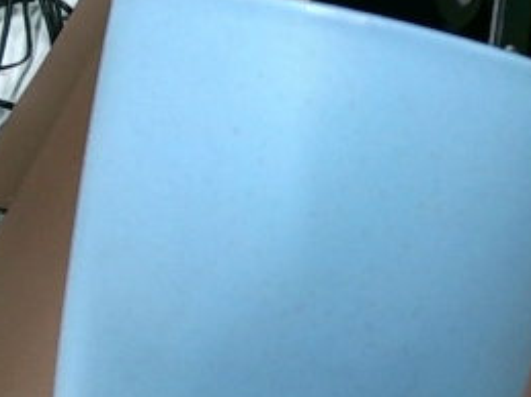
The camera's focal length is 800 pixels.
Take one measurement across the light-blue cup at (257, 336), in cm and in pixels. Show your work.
Physical size ≈ 6.7 cm
Edge pixels: (65, 303), (524, 383)
Size in pixels = √((524 − 65)² + (383 − 303)²) = 466 px
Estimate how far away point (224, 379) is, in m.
0.097
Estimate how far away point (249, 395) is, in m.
0.097
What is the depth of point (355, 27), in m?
0.091
